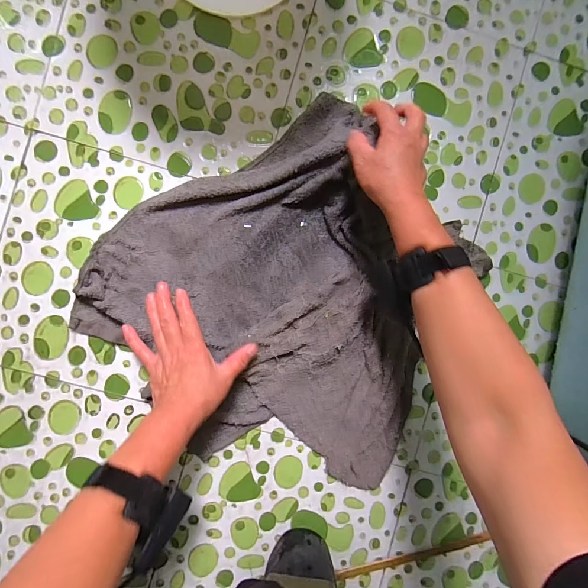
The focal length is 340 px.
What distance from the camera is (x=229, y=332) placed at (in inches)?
17.66

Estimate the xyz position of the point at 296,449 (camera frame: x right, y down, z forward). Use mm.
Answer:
(4, 210, 460)

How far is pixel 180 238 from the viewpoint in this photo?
445 mm

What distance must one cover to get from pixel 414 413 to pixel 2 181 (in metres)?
0.618

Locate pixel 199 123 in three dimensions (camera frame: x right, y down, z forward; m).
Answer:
(-0.124, -0.222, 0.446)

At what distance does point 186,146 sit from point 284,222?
0.530ft

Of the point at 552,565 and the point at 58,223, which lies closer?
the point at 552,565

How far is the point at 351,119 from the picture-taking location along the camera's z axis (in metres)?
0.429

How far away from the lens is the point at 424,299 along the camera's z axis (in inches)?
12.46

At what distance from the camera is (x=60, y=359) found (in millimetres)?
439

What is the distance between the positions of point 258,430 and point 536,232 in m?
0.468

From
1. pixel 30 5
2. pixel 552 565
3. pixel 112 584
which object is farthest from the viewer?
pixel 30 5

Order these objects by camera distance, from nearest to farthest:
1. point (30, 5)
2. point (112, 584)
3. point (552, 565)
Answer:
point (552, 565) → point (112, 584) → point (30, 5)

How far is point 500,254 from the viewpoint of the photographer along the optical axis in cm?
47.7

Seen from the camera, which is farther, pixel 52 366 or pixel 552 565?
pixel 52 366

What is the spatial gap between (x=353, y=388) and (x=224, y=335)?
0.185m

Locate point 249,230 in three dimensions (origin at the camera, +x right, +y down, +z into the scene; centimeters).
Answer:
(-5.9, -8.4, 45.0)

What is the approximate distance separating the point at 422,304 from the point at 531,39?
1.436 ft

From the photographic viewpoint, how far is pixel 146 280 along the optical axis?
43.9 centimetres

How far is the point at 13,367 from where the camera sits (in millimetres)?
433

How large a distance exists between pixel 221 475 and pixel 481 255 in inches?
17.73

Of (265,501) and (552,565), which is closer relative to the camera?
(552,565)

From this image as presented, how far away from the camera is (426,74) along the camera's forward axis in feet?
1.518
